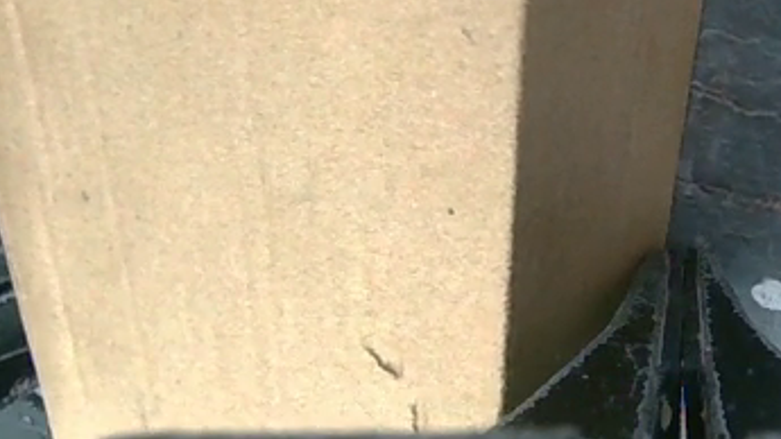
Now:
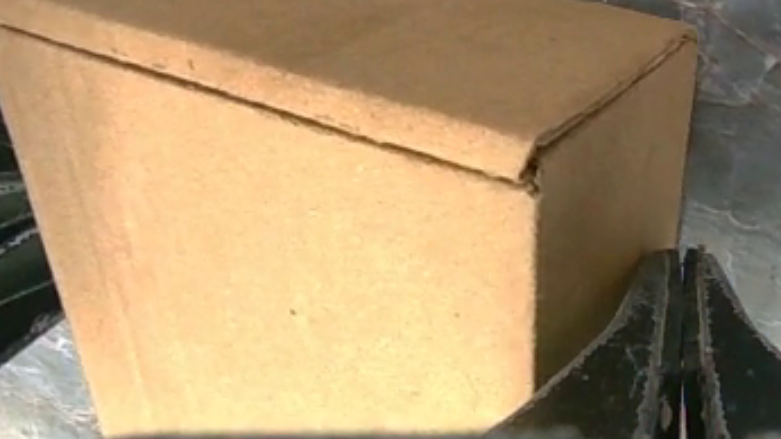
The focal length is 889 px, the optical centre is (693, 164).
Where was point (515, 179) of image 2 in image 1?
moved
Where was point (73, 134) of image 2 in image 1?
out of view
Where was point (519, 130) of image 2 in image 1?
moved
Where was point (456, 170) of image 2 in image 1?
moved
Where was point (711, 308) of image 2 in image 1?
on the gripper
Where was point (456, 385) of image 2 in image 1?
out of view
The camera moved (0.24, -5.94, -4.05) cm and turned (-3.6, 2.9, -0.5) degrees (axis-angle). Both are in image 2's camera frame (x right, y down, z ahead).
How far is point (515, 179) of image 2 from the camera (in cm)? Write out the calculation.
In image 1: it moved, so can't triangulate
Depth by eye ≈ 10.1 cm
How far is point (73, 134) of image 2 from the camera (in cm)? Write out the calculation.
In image 1: out of view, so can't triangulate
Depth by eye ≈ 12.7 cm
